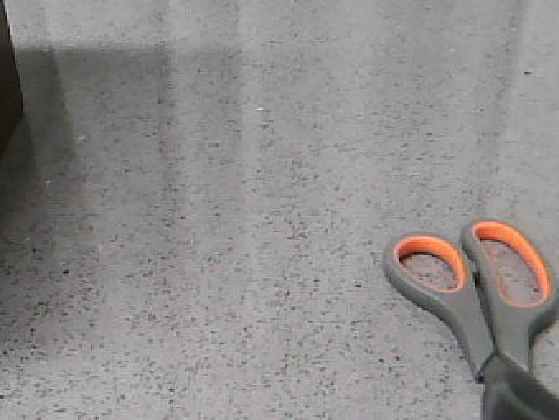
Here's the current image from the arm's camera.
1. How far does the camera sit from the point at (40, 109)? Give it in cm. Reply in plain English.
Approximately 53.4 centimetres.
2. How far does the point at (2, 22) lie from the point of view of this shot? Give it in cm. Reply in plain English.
It's roughly 48.1 centimetres from the lens.
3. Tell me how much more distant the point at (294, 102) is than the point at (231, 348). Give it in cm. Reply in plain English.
The gap is 18.1 centimetres.
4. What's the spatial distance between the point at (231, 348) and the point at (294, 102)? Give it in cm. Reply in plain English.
Approximately 22.7 centimetres.
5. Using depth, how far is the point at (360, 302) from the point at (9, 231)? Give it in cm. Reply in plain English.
About 19.1 centimetres.
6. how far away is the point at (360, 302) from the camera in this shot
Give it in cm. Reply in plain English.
The point at (360, 302) sits about 38.8 centimetres away.
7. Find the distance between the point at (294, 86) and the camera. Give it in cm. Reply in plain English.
It's roughly 56.0 centimetres from the lens.
